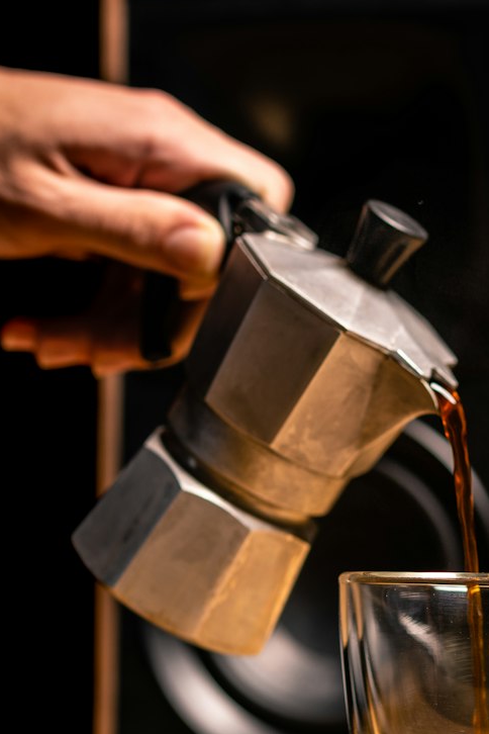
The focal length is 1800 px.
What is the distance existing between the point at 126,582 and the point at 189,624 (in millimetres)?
30

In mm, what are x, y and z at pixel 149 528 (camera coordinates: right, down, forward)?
(-37, 63, 711)

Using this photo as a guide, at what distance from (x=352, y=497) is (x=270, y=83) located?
247 mm

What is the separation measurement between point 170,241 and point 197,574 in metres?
0.17

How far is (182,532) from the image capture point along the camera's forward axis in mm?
708

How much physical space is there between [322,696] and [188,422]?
12.7 inches

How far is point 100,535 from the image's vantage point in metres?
0.73

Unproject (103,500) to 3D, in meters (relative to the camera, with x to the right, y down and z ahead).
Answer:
(-0.06, 0.05, 0.73)

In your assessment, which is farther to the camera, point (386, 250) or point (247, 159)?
point (247, 159)

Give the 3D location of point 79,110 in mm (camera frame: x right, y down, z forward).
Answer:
(-81, -125, 891)

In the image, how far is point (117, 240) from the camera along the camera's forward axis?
0.84m

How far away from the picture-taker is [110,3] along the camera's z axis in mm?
1074

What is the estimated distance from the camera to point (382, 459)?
98cm

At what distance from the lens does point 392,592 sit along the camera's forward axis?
633 mm

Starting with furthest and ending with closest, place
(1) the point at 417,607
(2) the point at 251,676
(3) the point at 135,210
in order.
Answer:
(2) the point at 251,676 → (3) the point at 135,210 → (1) the point at 417,607

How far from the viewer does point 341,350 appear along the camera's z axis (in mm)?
674

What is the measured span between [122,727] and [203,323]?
0.38 meters

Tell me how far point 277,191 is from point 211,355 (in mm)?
200

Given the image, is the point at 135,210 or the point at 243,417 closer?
the point at 243,417

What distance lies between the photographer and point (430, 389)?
0.68 metres

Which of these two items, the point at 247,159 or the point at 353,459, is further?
the point at 247,159

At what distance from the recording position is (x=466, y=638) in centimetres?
62

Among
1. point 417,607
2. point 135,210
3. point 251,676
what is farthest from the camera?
point 251,676
